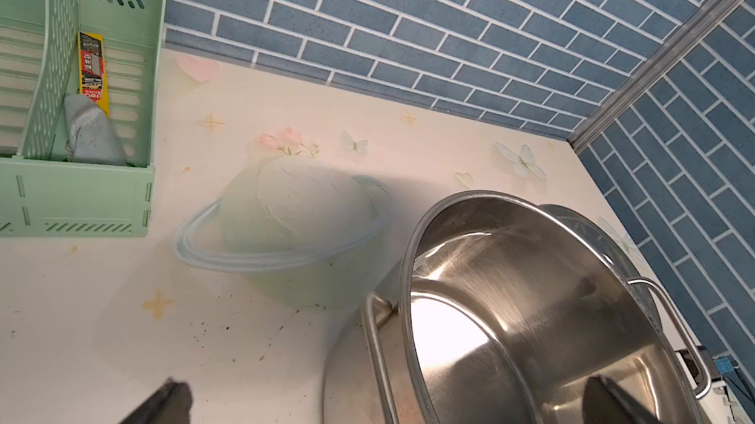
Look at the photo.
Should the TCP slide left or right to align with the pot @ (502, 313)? right
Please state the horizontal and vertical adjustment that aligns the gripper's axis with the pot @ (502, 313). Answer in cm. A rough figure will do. 13 to the right; 25 down
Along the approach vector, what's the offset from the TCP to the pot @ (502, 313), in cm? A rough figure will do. 26
